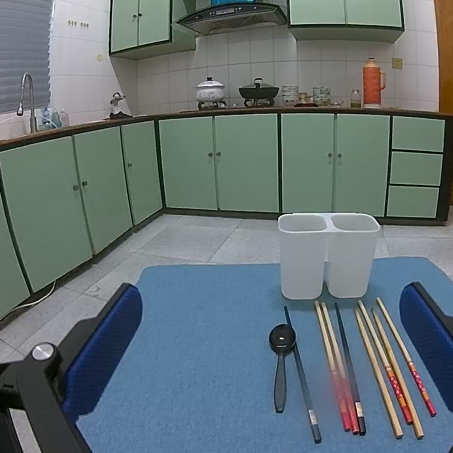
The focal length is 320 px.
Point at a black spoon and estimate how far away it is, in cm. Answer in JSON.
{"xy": [282, 337], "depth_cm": 37.2}
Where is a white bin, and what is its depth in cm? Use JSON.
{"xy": [302, 233], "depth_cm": 43.3}
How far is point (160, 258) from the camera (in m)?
1.677
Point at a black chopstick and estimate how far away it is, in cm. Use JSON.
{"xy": [347, 357], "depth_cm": 34.6}
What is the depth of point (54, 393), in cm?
5.2
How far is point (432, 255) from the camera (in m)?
1.605
